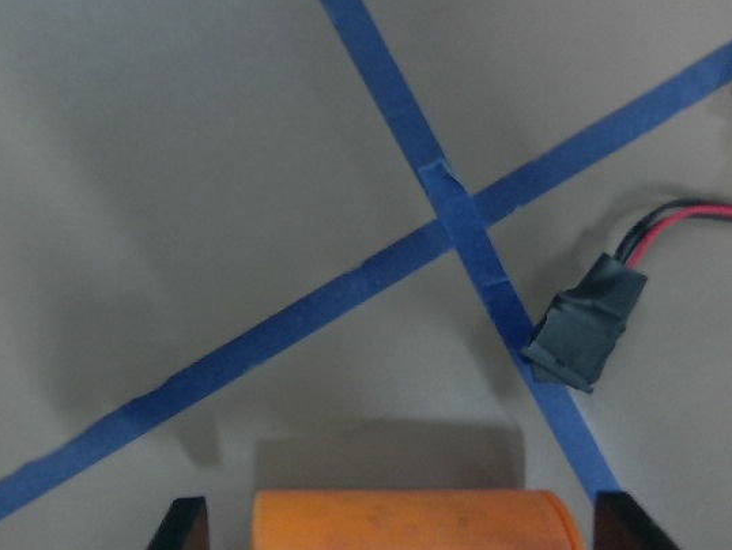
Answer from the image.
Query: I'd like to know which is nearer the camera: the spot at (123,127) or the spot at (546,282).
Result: the spot at (123,127)
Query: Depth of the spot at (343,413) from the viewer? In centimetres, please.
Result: 16.1 centimeters
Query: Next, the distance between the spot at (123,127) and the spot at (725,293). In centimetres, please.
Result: 16.0 centimeters
